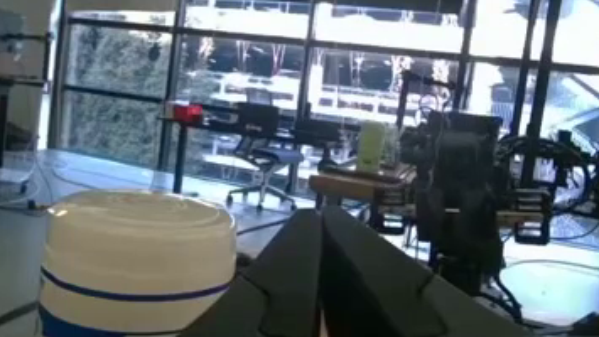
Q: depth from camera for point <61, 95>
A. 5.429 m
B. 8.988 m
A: A
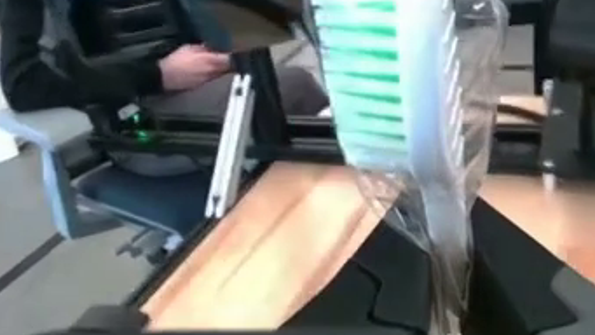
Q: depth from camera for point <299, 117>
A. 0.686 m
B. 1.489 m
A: A
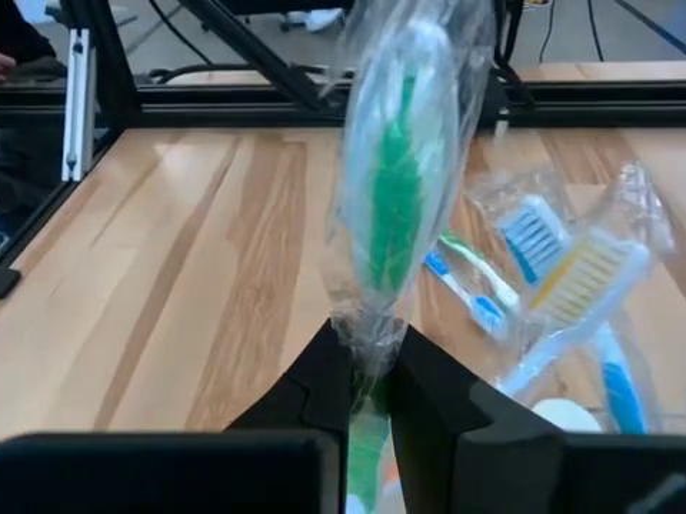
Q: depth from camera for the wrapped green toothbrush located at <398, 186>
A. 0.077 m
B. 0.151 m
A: A
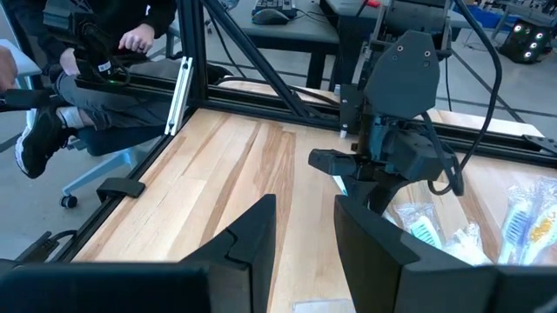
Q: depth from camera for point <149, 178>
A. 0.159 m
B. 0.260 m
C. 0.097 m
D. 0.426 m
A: D
